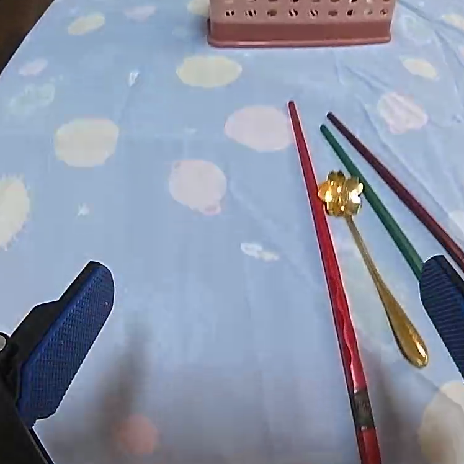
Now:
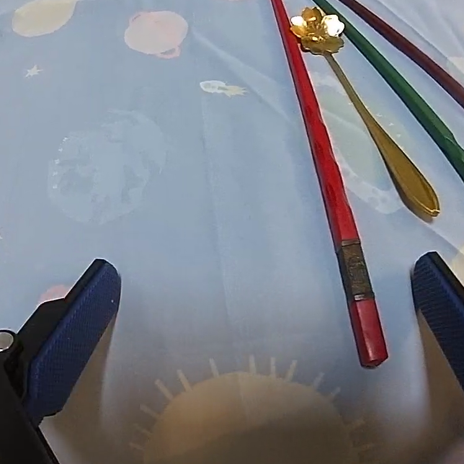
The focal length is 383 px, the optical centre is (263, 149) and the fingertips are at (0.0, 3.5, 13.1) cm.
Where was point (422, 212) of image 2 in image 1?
[414, 361]
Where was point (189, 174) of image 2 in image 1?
[237, 333]
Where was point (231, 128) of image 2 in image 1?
[269, 293]
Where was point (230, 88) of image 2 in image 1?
[266, 252]
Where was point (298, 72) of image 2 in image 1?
[323, 236]
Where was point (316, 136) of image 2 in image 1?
[337, 302]
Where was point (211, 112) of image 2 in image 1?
[252, 276]
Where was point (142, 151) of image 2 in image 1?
[197, 310]
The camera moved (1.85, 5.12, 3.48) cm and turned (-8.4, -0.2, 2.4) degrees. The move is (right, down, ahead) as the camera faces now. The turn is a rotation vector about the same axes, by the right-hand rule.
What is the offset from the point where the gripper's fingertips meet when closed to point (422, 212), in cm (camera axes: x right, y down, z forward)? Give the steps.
Match in image 1: (414, 361)
Lens distortion: too large to triangulate
Depth ≈ 12.7 cm
Right of the camera ≈ 5.7 cm
Down from the camera ≈ 2.2 cm
Offset = (right, down, depth) - fingertips = (5.7, 2.2, 12.7) - (0.0, 3.5, 13.1) = (5.7, -1.3, -0.4) cm
Between the fingers? no
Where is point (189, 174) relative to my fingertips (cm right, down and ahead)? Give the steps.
Match in image 1: (237, 333)
Lens distortion: too large to triangulate
Depth ≈ 13.7 cm
Right of the camera = (x - centre x) · depth / focal length = (189 - 263) · 13.7 / 383 = -2.6 cm
Down from the camera = (y - centre y) · depth / focal length = (174 - 149) · 13.7 / 383 = 0.9 cm
Offset = (right, down, depth) - fingertips = (-2.6, 0.9, 13.7) - (0.0, 3.5, 13.1) = (-2.6, -2.6, 0.6) cm
Between the fingers? no
